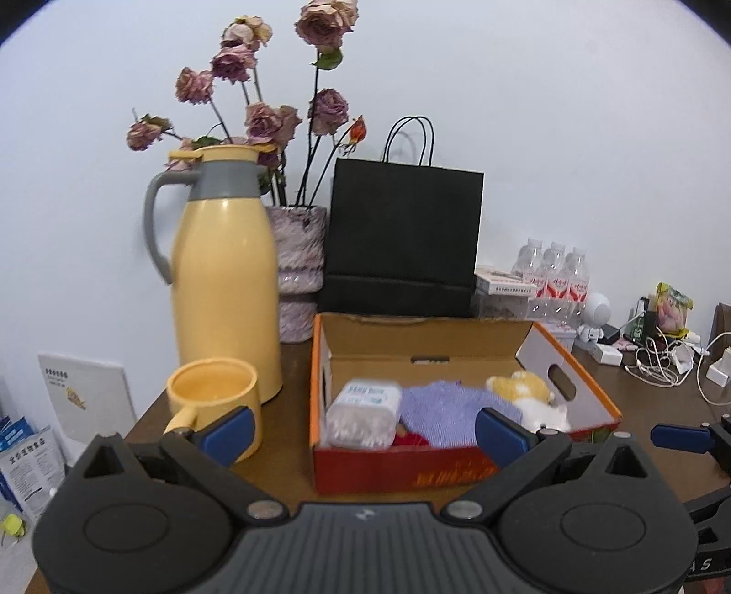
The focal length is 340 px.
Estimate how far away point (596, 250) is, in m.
0.658
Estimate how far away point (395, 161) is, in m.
0.600
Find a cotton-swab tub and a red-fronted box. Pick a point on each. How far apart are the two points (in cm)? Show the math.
Cotton-swab tub: pixel (362, 413), depth ≈ 30.1 cm
Red-fronted box: pixel (402, 475), depth ≈ 27.0 cm
Offset across the image ≈ 5.9 cm
Depth offset = 30.1 − 27.0 = 3.1 cm
Distance = √(offset across the image² + depth offset²) = √(5.9² + 3.1²) = 6.7 cm
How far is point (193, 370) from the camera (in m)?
0.333
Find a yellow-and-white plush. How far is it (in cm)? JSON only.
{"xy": [534, 393], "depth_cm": 34.2}
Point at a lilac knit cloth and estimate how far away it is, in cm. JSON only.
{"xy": [450, 411], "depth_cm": 35.7}
